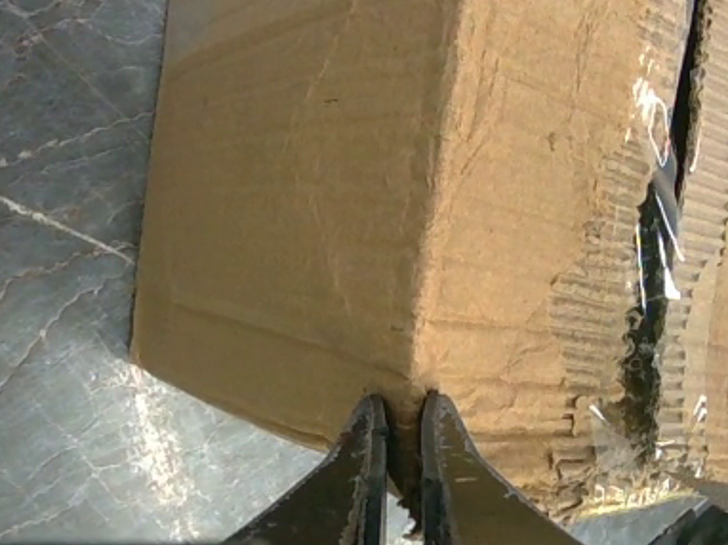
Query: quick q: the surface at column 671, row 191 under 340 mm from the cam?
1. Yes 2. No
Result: 1.
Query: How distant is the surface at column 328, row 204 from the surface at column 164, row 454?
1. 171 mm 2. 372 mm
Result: 1.
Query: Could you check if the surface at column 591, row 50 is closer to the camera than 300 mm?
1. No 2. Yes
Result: 2.
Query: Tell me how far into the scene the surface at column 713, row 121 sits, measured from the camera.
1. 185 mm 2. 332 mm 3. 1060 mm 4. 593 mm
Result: 1.
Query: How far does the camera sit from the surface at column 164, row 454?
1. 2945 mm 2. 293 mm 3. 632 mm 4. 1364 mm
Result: 2.
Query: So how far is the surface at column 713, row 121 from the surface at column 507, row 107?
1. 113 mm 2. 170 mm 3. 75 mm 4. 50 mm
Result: 3.
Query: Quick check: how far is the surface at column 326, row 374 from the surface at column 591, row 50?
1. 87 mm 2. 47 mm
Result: 1.
